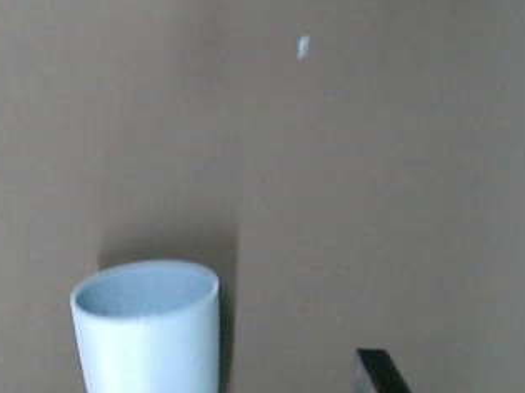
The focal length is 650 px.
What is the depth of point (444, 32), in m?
0.387
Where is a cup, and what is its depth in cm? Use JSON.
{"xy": [144, 375], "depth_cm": 31.5}
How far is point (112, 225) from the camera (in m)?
0.373
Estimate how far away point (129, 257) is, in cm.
37.5
